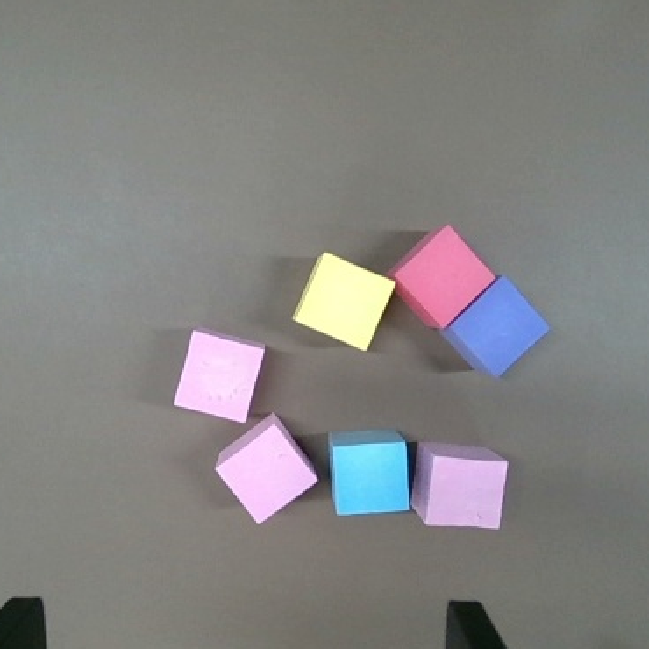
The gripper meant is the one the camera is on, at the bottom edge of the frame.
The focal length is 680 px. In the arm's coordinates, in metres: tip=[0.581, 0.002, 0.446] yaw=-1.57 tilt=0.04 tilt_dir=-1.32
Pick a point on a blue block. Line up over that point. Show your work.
Blue block: pixel (365, 458)
Going straight down, the gripper lands at: (258, 413)
Offset right in the image ≈ 0.089 m
Offset up in the image ≈ -0.033 m
Image right, in the arm's axes = (cos(yaw), sin(yaw)) = (cos(-1.57), sin(-1.57)) = (0.001, -1.000)
Image up, in the arm's axes = (-sin(yaw), cos(yaw)) = (1.000, 0.001)
Move = offset right · image right + offset up · image up = 0.089 · (0.001, -1.000) + (-0.033) · (1.000, 0.001) = (-0.033, -0.089) m
Goal = tip + move = (0.581, 0.002) + (-0.033, -0.089) = (0.548, -0.087) m
Length of the move = √((-0.033)² + (-0.089)²) = 0.095 m
Lined up before the move (within 0.02 m)? 0.095 ≥ 0.02, so no
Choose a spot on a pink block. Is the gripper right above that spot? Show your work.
Pink block: pixel (265, 467)
Going straight down, the gripper lands at: (258, 413)
Offset right in the image ≈ 0.006 m
Offset up in the image ≈ -0.038 m
Image right, in the arm's axes = (cos(yaw), sin(yaw)) = (cos(-1.57), sin(-1.57)) = (0.001, -1.000)
Image up, in the arm's axes = (-sin(yaw), cos(yaw)) = (1.000, 0.001)
Move = offset right · image right + offset up · image up = 0.006 · (0.001, -1.000) + (-0.038) · (1.000, 0.001) = (-0.038, -0.006) m
Goal = tip + move = (0.581, 0.002) + (-0.038, -0.006) = (0.543, -0.004) m
Length of the move = √((-0.038)² + (-0.006)²) = 0.038 m
Lined up (within 0.02 m)? 0.038 ≥ 0.02, so no
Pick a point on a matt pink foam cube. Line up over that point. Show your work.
Matt pink foam cube: pixel (221, 362)
Going straight down, the gripper lands at: (258, 413)
Offset right in the image ≈ -0.028 m
Offset up in the image ≈ 0.049 m
Image right, in the arm's axes = (cos(yaw), sin(yaw)) = (cos(-1.57), sin(-1.57)) = (0.001, -1.000)
Image up, in the arm's axes = (-sin(yaw), cos(yaw)) = (1.000, 0.001)
Move = offset right · image right + offset up · image up = -0.028 · (0.001, -1.000) + 0.049 · (1.000, 0.001) = (0.049, 0.028) m
Goal = tip + move = (0.581, 0.002) + (0.049, 0.028) = (0.630, 0.030) m
Length of the move = √(0.049² + 0.028²) = 0.056 m
Lined up before the move (within 0.02 m)? 0.056 ≥ 0.02, so no
